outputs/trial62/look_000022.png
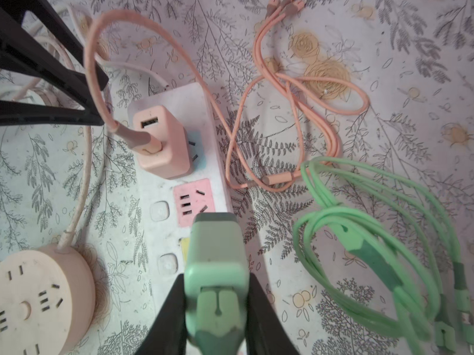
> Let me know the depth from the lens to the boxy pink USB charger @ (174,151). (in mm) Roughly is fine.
128 mm.
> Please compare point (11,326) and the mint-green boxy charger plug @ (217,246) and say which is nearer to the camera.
The mint-green boxy charger plug @ (217,246).
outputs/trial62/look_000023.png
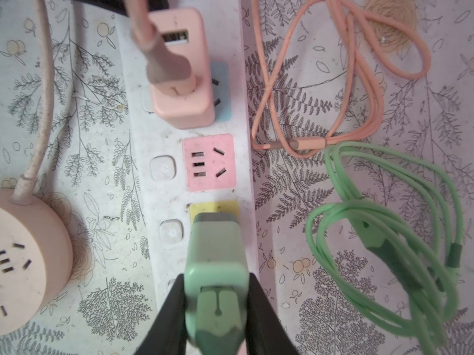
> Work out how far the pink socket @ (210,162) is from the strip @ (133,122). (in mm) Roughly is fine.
55 mm.
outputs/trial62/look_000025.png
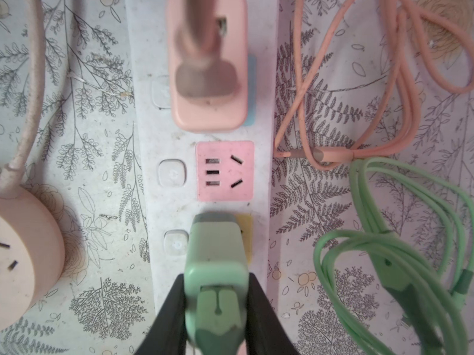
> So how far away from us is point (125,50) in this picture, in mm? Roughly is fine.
121 mm.
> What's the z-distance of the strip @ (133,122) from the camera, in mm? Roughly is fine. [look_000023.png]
122 mm.
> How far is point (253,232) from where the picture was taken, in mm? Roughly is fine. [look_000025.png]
129 mm.
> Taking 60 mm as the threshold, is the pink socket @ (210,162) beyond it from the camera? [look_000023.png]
Yes.
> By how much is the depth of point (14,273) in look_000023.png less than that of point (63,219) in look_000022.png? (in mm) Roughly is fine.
73 mm.
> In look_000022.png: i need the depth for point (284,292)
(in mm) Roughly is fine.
186 mm.
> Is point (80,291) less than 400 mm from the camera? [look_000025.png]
Yes.
